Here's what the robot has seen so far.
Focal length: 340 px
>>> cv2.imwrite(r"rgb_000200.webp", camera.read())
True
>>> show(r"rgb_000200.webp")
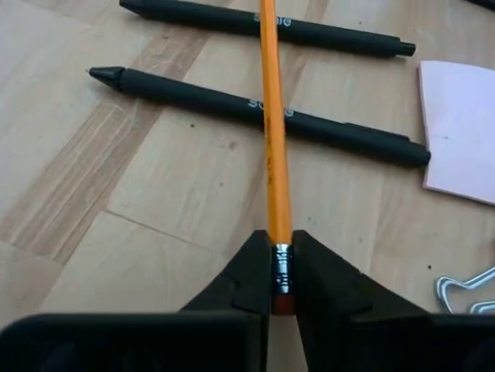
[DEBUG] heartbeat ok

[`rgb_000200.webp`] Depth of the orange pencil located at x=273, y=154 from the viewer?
0.109m
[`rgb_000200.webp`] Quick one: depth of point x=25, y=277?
0.098m
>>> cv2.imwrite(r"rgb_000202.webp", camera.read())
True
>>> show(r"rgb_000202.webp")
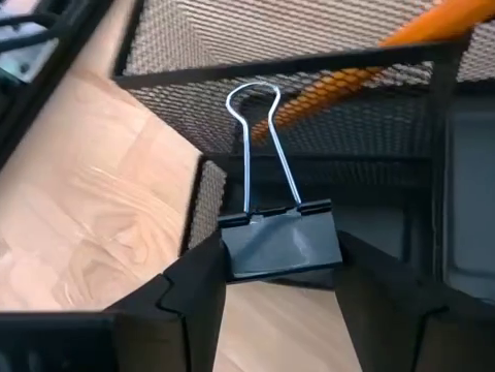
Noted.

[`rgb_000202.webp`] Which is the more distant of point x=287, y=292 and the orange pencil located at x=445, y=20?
point x=287, y=292
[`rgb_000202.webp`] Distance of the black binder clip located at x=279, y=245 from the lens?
0.093m
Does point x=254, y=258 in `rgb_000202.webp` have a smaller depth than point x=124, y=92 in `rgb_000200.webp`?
yes
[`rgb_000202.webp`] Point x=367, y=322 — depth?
0.079m
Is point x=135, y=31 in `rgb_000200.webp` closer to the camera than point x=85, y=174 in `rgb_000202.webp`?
yes
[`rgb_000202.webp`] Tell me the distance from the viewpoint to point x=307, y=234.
0.093m
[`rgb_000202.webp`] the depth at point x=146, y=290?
0.066m
